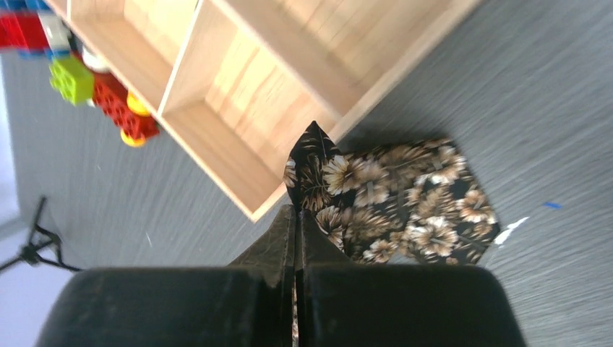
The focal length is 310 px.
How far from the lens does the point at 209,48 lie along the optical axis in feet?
0.721

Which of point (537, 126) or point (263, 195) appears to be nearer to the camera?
point (537, 126)

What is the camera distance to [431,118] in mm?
193

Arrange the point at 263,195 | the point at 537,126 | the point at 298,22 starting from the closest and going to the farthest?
the point at 537,126, the point at 298,22, the point at 263,195

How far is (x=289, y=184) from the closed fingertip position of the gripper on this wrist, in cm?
2.1

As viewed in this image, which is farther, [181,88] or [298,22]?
[181,88]

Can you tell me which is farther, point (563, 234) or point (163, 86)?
point (163, 86)

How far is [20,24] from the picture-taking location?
28.9 cm

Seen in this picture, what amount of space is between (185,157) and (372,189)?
8.54 inches

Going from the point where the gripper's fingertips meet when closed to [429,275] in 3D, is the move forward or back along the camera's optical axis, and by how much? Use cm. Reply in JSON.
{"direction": "back", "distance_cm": 11.5}

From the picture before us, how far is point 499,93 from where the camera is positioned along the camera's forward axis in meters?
0.170

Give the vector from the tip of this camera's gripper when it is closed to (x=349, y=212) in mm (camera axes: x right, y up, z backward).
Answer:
(34, -5, -56)

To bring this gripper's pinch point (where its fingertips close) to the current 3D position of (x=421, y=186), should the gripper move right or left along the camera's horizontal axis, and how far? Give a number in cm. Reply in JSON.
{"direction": "right", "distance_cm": 7.6}

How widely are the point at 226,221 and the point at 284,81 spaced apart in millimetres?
179

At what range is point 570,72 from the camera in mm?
152

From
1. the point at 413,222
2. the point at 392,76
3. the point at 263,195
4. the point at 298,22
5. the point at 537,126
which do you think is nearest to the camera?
the point at 392,76

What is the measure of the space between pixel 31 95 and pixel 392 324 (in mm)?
586

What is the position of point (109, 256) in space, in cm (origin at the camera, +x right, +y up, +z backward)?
(-35.1, -14.5, -56.3)

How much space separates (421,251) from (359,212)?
6.7 centimetres

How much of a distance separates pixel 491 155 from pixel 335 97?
0.328 feet

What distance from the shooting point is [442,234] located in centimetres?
21.9

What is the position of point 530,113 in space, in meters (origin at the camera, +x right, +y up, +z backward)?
(0.123, 0.034, -0.167)

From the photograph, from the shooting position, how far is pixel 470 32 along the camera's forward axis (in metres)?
0.165

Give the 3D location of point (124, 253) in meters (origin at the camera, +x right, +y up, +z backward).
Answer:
(-0.299, -0.128, -0.522)

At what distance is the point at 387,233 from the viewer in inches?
8.24

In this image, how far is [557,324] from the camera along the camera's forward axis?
0.210 metres

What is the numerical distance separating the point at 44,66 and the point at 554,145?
1.729 ft
